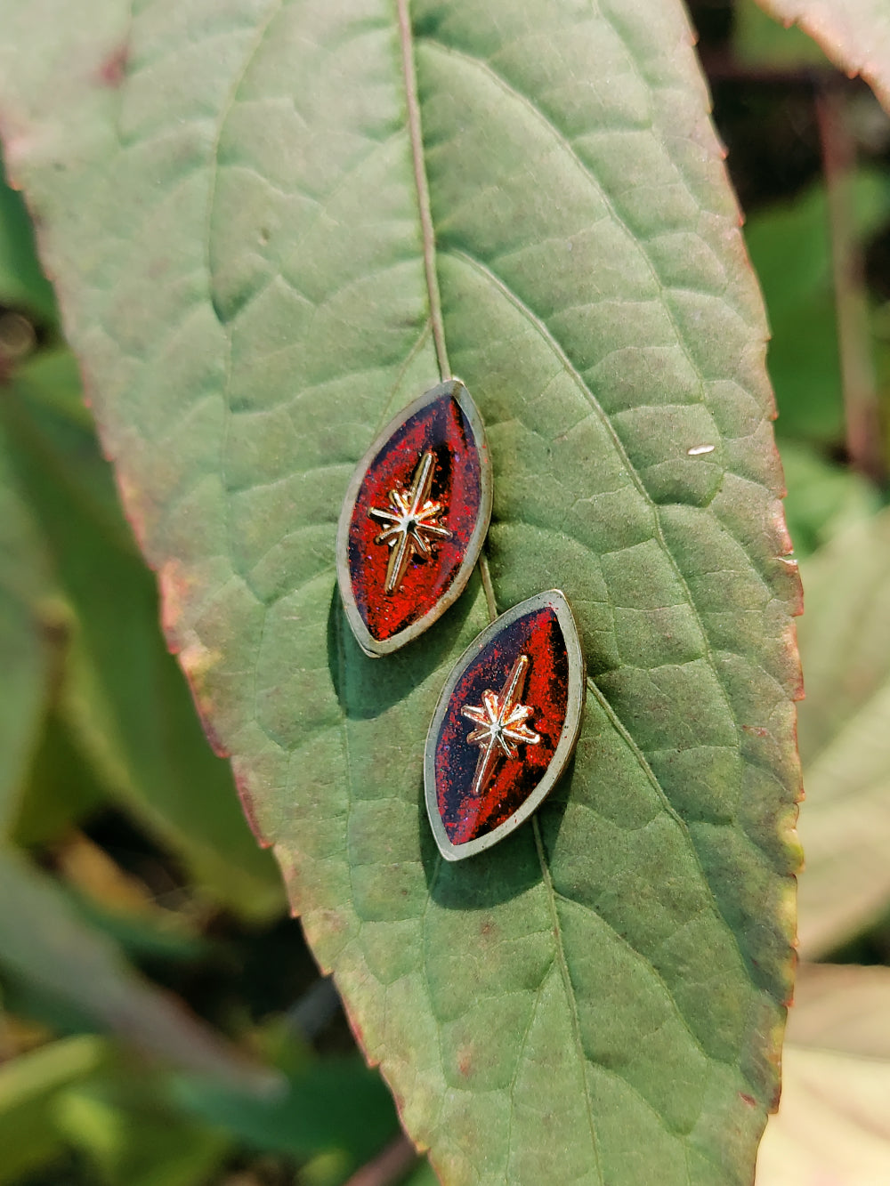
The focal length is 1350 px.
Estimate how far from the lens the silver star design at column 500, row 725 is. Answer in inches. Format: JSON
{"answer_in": 2.8}
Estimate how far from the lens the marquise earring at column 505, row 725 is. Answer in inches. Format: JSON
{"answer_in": 2.8}
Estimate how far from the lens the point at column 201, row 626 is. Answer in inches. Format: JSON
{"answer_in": 2.7}
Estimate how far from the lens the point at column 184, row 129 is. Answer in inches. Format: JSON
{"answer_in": 2.8}
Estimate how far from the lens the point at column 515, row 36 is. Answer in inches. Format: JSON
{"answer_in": 2.7}
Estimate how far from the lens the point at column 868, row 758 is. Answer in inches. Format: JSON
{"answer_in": 3.8}
